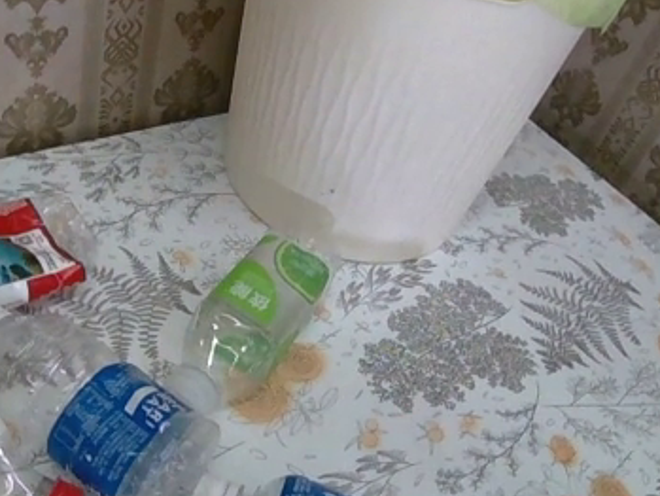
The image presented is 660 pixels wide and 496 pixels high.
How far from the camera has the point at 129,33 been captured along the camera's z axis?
56.9 cm

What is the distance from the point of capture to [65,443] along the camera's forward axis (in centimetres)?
37.6

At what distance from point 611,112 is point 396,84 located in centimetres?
46.5

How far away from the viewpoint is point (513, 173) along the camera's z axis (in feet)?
2.457

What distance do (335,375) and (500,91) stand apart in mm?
219

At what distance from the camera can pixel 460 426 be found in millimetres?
512

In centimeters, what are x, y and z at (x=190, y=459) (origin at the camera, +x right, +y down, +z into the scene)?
(-7.2, 10.7, 38.0)

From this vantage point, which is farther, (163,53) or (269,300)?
(163,53)

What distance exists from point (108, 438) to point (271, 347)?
0.385 feet

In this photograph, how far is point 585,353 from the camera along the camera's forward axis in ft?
1.953

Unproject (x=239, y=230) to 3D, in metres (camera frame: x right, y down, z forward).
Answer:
(-0.073, -0.015, 0.584)

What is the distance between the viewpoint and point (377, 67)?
0.457 meters

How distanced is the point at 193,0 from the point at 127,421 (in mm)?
358

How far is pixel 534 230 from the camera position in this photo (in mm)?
691

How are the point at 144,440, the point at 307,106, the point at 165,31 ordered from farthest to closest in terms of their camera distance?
the point at 165,31
the point at 307,106
the point at 144,440

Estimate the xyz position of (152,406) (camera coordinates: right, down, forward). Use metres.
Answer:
(-0.092, 0.081, 0.384)

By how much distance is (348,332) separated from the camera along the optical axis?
21.31 inches

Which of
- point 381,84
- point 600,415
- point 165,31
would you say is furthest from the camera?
point 165,31

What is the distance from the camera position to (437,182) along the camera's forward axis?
53.7 centimetres

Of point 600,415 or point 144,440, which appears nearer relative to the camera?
point 144,440

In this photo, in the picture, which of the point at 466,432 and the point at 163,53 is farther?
the point at 163,53

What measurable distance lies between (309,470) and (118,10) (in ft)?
1.190

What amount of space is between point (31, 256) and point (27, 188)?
0.360 feet
